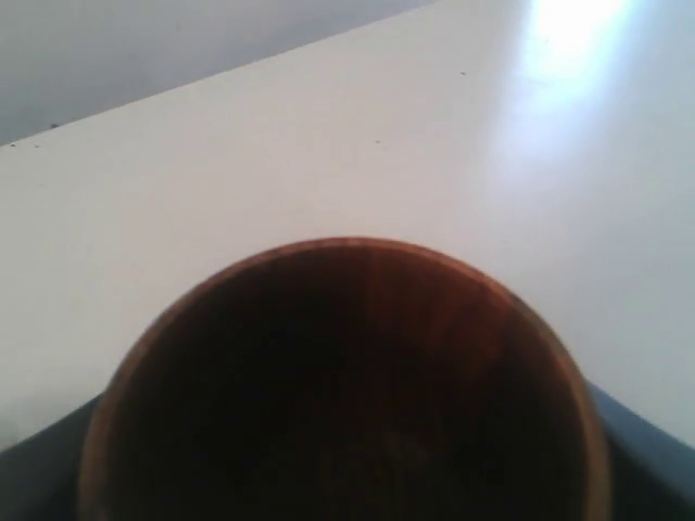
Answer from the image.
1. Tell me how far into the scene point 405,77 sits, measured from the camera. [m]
Estimated at 0.357 m.
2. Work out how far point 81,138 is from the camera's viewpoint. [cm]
Its depth is about 29.8 cm.
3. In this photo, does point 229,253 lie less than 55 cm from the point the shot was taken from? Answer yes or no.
yes
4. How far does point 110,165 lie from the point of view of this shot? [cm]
27.8 cm from the camera.
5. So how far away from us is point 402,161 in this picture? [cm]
I'd say 28.4 cm.
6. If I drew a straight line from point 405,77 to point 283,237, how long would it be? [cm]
About 17.3 cm.
